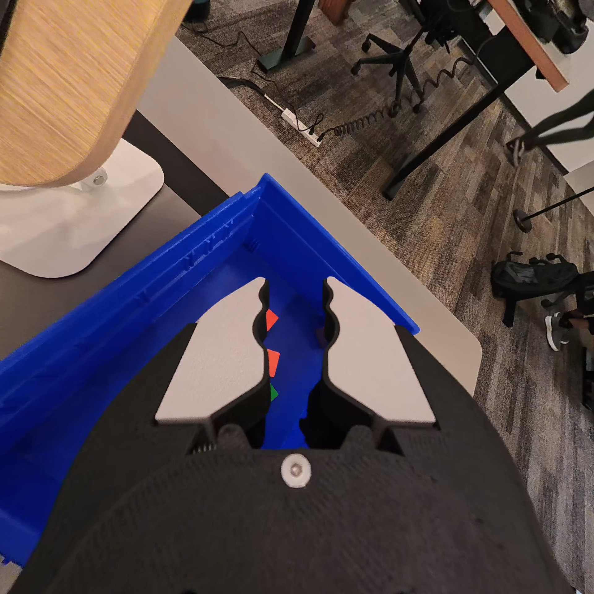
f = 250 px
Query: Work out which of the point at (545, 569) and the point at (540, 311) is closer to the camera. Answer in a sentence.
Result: Between the point at (545, 569) and the point at (540, 311), the one that comes first in depth is the point at (545, 569).
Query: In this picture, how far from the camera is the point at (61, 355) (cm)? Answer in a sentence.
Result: The point at (61, 355) appears at a camera distance of 15.2 centimetres.
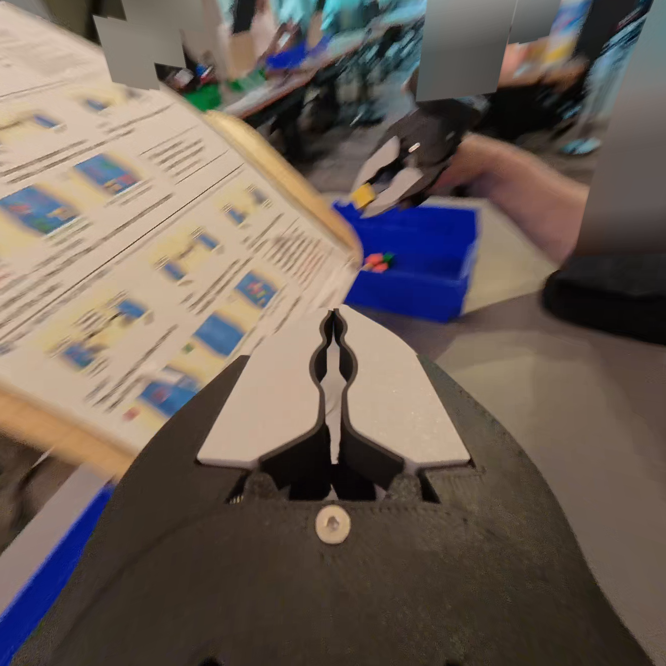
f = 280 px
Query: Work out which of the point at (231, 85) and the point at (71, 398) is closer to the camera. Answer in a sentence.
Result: Between the point at (231, 85) and the point at (71, 398), the one that comes first in depth is the point at (71, 398).
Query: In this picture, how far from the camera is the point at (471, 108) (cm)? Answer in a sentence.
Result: The point at (471, 108) appears at a camera distance of 31.1 centimetres.
